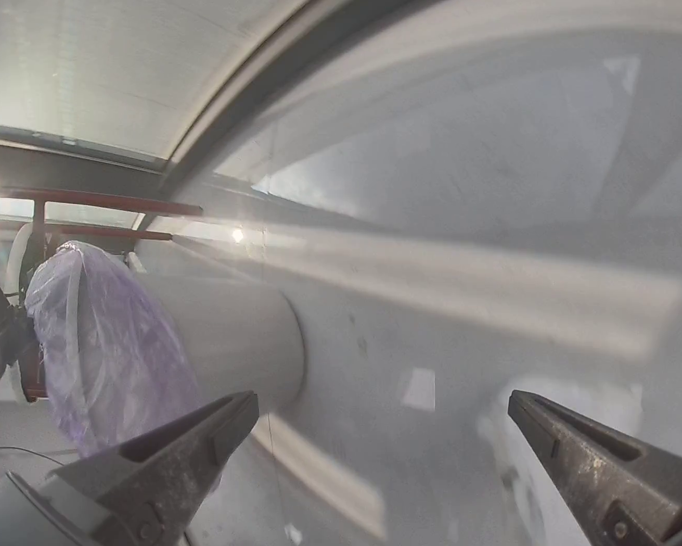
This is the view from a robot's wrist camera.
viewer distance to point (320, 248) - 337 millimeters
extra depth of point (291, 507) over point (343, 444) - 76 millimeters
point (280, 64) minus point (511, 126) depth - 219 millimeters
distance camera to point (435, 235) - 231 millimeters
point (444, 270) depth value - 223 millimeters
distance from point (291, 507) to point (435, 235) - 485 millimeters
